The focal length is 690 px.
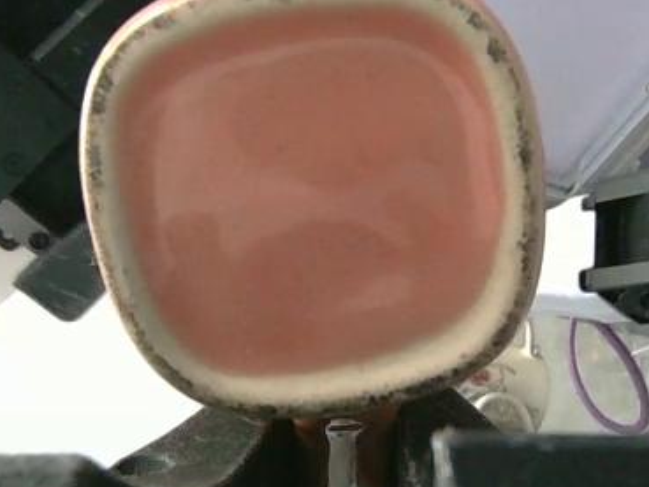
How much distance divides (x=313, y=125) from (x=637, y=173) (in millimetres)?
316

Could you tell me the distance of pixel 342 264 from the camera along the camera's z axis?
3.42 inches

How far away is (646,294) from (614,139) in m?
0.37

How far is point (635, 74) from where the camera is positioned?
24.62 inches

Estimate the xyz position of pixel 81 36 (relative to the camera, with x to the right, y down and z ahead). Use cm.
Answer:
(-6.6, -5.7, 19.6)

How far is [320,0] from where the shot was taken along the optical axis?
0.07m

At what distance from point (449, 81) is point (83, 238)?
0.15 m

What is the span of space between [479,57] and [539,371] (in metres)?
0.65

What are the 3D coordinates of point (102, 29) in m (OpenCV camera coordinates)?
(-0.061, -0.059, 0.197)

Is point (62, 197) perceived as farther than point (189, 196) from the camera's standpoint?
Yes

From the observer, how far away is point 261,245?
0.283 ft

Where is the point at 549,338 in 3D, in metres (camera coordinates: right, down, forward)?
(0.232, 0.098, 0.695)

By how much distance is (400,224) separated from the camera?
0.279ft

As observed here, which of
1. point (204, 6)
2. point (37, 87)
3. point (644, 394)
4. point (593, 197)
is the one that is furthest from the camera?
point (644, 394)

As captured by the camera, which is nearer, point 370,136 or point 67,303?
point 370,136

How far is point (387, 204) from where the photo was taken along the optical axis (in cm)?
8.5

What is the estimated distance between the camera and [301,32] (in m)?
0.08

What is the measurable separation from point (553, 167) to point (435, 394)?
694 mm

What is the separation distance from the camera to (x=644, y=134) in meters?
0.63

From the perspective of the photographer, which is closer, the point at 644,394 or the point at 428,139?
the point at 428,139

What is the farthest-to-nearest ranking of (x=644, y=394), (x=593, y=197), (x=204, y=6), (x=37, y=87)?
1. (x=644, y=394)
2. (x=593, y=197)
3. (x=37, y=87)
4. (x=204, y=6)

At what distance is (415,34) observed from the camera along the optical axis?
0.251 ft
